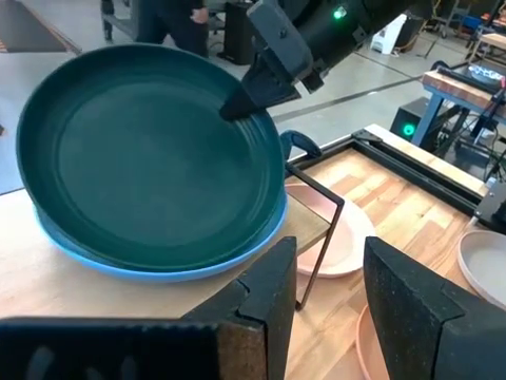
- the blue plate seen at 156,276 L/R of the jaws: Left.
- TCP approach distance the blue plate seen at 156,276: 4 inches.
